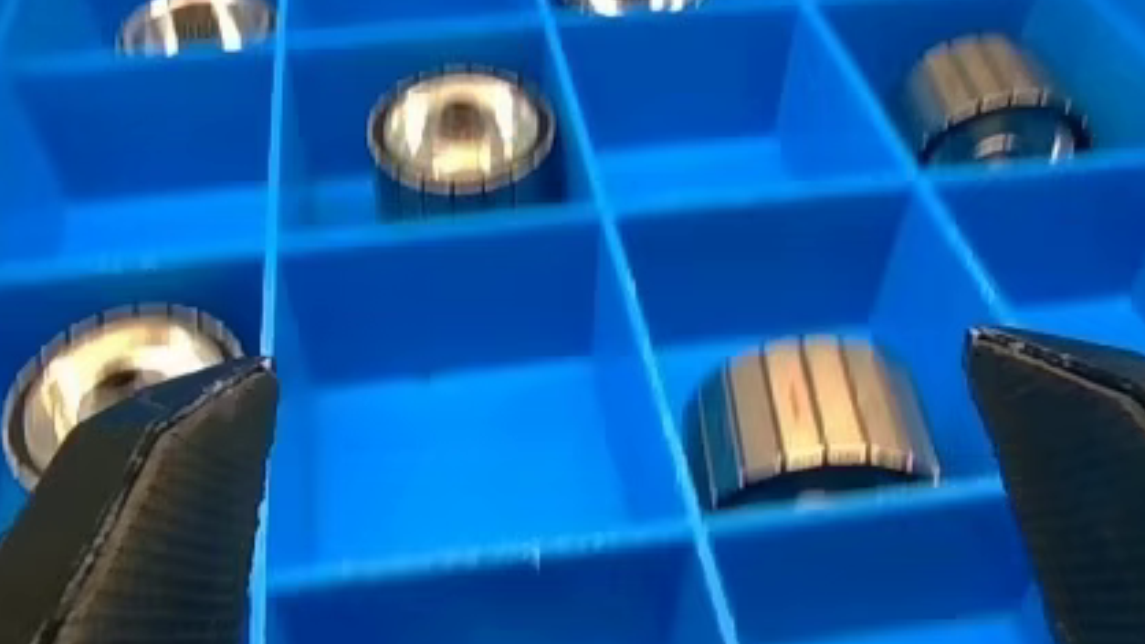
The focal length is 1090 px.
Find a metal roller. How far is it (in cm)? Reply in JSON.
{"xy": [976, 100], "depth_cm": 20.0}
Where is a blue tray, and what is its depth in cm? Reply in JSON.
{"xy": [491, 565], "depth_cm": 13.2}
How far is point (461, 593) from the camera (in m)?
0.13
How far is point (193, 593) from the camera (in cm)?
7.9
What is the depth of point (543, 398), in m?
0.19
